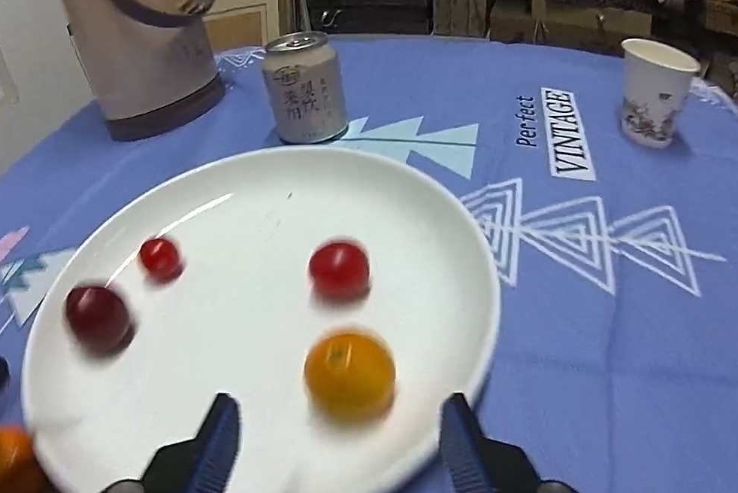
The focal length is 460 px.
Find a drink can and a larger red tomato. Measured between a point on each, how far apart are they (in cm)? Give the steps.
Drink can: pixel (305, 89), depth ≈ 34.9 cm
Larger red tomato: pixel (339, 269), depth ≈ 22.9 cm
Difference in the image plane ≈ 15.5 cm
Depth difference = 34.9 - 22.9 = 12.0 cm
Total distance = sqrt(difference in the image plane^2 + depth difference^2) = sqrt(15.5^2 + 12.0^2) = 19.6 cm
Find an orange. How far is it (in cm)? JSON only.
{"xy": [350, 375], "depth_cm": 17.5}
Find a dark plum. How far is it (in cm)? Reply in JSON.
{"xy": [96, 316], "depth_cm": 22.5}
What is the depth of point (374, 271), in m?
0.258
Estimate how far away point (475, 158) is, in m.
0.341
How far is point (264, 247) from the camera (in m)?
0.288
